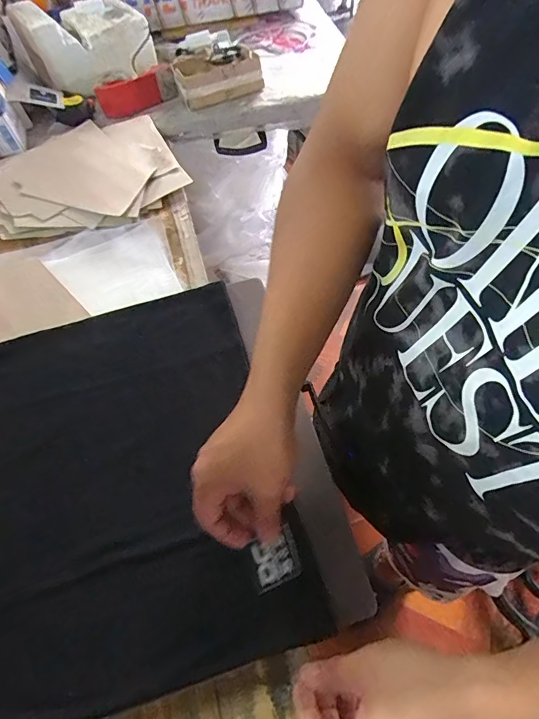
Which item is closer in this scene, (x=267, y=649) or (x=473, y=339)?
(x=473, y=339)

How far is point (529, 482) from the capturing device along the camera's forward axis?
0.23m

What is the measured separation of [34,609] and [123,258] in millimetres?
525

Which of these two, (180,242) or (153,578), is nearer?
(153,578)

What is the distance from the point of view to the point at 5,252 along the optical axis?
0.75m

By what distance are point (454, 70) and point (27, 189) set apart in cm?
82.8

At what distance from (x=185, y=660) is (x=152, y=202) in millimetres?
707

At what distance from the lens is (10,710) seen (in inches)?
13.86

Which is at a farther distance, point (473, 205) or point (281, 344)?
point (281, 344)

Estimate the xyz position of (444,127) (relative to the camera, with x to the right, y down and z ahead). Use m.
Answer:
(0.085, -0.112, 0.194)

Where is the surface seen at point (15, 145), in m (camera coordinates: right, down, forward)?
(-0.502, -0.427, 0.847)

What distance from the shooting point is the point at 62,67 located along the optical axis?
2.792 feet

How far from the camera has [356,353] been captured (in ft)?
1.29

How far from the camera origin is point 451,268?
0.768 feet

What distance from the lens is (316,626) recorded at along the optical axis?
1.177 feet

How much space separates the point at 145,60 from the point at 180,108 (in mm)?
133

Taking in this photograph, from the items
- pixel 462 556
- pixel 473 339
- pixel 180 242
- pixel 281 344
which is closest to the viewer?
pixel 473 339

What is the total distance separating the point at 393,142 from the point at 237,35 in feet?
3.61

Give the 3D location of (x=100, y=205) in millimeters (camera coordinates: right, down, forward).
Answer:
(-302, -280, 766)

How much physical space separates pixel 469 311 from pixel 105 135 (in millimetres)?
884

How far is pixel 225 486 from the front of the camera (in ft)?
1.10

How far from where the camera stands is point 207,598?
375 mm

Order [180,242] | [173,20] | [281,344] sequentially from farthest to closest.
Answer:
[173,20]
[180,242]
[281,344]
